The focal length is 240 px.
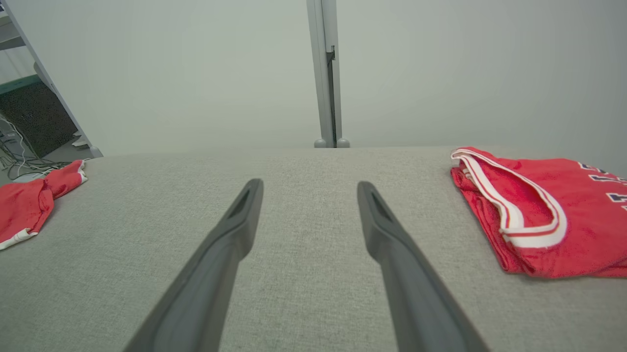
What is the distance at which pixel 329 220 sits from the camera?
0.275m

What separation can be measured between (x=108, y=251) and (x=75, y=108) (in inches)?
37.71

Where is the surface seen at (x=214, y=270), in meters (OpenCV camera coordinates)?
(-0.026, 0.026, 0.064)

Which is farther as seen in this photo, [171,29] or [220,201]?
[171,29]

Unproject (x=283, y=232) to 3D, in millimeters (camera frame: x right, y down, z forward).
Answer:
(-31, 67, 268)

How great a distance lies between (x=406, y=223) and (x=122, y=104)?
997mm

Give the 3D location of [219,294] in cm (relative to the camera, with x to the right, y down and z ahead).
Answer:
(-2.4, 3.2, 6.2)

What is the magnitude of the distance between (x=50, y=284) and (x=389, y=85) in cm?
70.8

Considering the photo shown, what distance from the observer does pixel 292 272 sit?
226 millimetres

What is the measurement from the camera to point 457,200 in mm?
282

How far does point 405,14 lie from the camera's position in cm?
52.6

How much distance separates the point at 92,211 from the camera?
0.350 metres

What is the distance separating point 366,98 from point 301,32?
235mm

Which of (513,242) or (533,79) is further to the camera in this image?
(533,79)

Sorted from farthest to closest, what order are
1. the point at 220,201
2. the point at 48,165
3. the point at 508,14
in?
the point at 48,165
the point at 508,14
the point at 220,201

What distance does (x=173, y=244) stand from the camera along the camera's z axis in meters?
0.273

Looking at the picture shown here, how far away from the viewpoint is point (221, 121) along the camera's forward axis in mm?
779

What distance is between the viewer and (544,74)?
0.529 meters

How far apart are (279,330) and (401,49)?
616mm

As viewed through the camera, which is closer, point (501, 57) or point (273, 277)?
point (273, 277)

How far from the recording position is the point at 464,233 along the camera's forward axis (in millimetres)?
240

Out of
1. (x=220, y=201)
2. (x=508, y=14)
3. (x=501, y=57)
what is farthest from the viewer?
(x=501, y=57)

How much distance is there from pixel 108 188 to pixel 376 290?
456 mm
